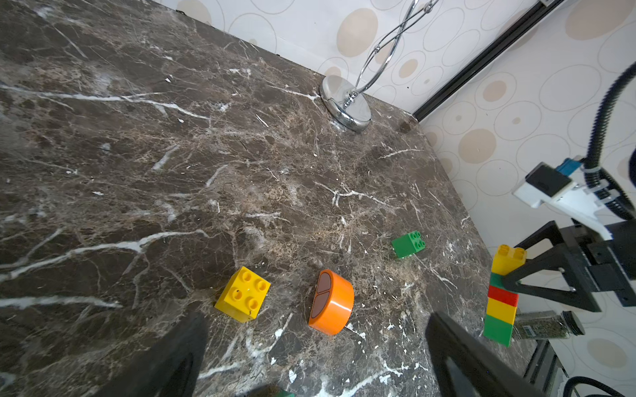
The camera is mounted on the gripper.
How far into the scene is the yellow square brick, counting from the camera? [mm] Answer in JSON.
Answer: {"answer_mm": 193}
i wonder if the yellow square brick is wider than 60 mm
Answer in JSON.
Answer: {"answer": false}
